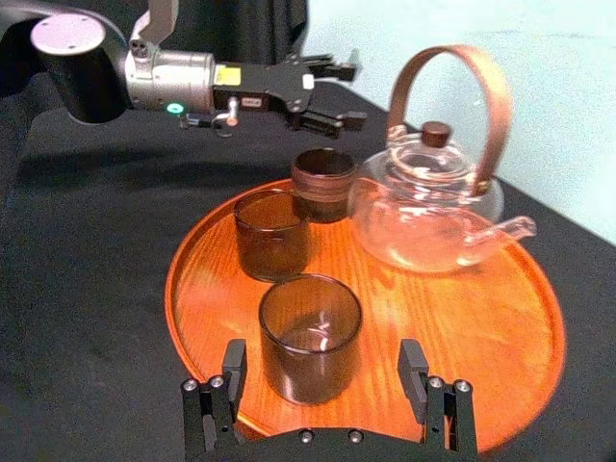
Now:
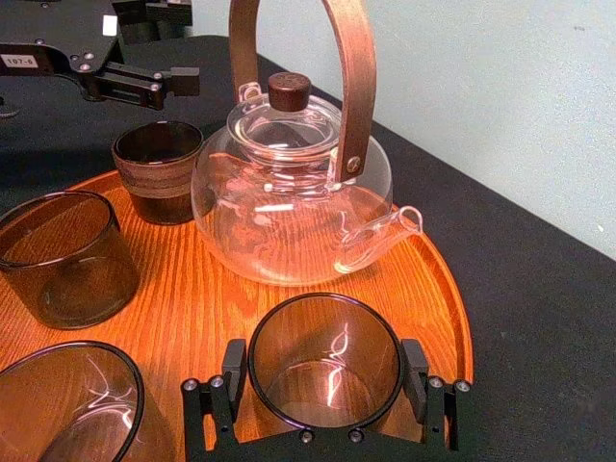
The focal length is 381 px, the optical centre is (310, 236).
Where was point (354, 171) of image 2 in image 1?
[483, 191]
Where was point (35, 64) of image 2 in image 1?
[259, 105]
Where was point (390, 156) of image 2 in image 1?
hidden
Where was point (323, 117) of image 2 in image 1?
[456, 153]
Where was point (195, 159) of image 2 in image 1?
[352, 176]
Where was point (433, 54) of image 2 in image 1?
[532, 109]
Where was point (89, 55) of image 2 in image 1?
[298, 101]
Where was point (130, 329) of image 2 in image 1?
hidden
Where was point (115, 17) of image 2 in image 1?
[311, 76]
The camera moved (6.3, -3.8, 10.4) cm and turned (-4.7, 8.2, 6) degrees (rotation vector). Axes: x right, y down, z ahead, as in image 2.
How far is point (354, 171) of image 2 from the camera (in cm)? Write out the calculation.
Same point in image 1: (483, 191)
Lens distortion: small
Corrected for the turn = (483, 191) rotated by (4.7, -8.2, -6) degrees = (416, 148)
Parallax in x = 416 - 354 = 62 px
Pixels from centre = 416 - 310 = 106 px
Depth = (focal length * move right - pixels from centre * move ahead) / parallax = (381 * 6.3 - 106 * 10.4) / 62 = (2400.3 - 1102.4) / 62 = 1297.9 / 62 = 20.9 cm
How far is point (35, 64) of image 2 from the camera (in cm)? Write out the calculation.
Same point in image 1: (259, 105)
Lens distortion: small
Corrected for the turn = (259, 105) rotated by (4.7, -8.2, -6) degrees = (183, 73)
Parallax in x = 183 - 35 = 148 px
Pixels from centre = 183 - 310 = -127 px
Depth = (focal length * move right - pixels from centre * move ahead) / parallax = (381 * 6.3 - (-127) * 10.4) / 148 = (2400.3 - (-1320.8)) / 148 = 3721.1 / 148 = 25.1 cm
